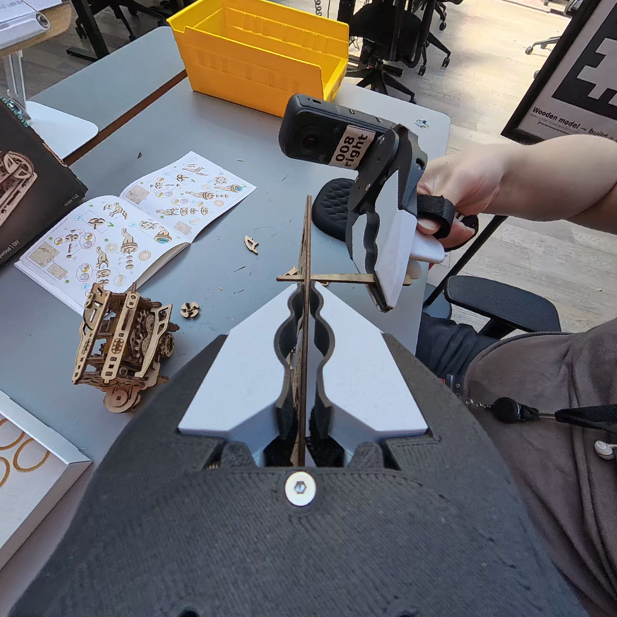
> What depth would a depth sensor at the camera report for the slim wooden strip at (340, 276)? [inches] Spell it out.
Seven inches.
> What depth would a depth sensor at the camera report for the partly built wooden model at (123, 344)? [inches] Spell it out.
Nine inches.
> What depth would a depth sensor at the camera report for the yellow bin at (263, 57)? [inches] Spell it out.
Seventeen inches.
